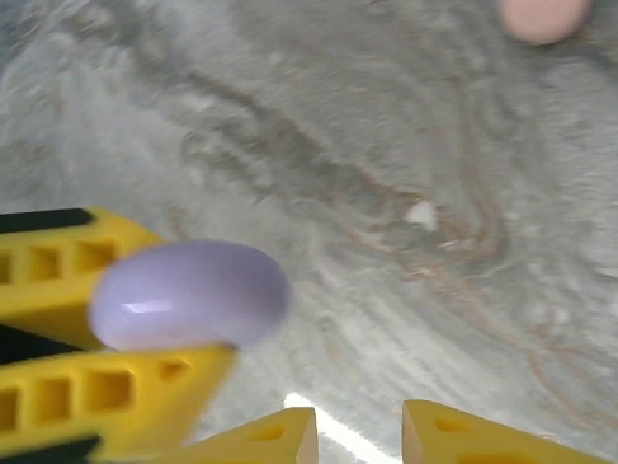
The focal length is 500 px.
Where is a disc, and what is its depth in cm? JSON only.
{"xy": [546, 0], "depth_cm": 28.8}
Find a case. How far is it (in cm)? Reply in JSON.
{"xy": [189, 294], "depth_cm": 10.5}
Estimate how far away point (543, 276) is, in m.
0.290
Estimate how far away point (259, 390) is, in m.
0.364
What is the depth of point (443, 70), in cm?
33.1
